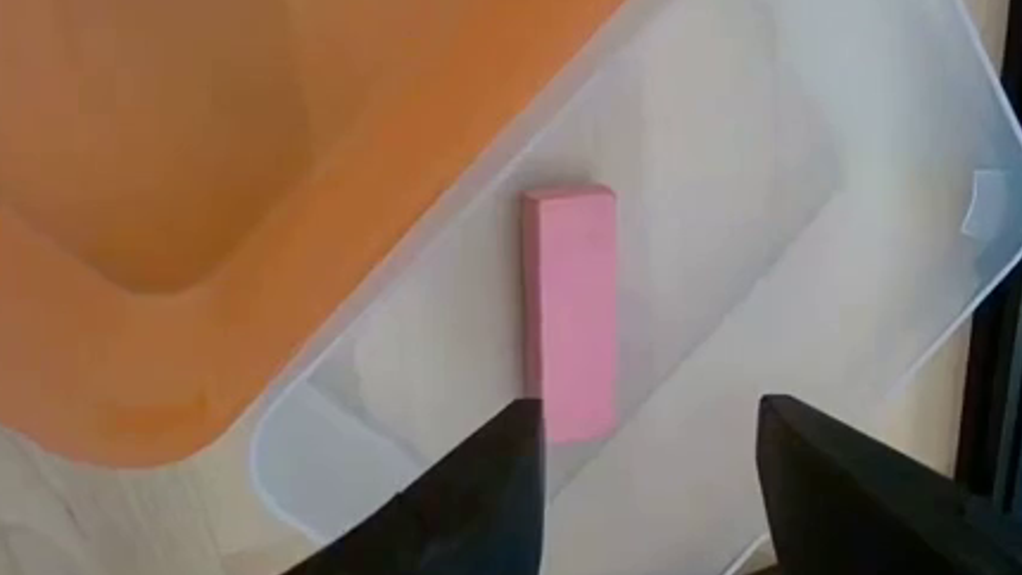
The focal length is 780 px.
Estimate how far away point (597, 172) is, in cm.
22.9
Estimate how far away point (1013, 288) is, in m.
0.29
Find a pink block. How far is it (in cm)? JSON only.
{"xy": [573, 312], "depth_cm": 22.3}
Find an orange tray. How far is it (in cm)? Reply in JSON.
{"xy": [122, 100], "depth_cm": 17.6}
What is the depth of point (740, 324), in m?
0.27
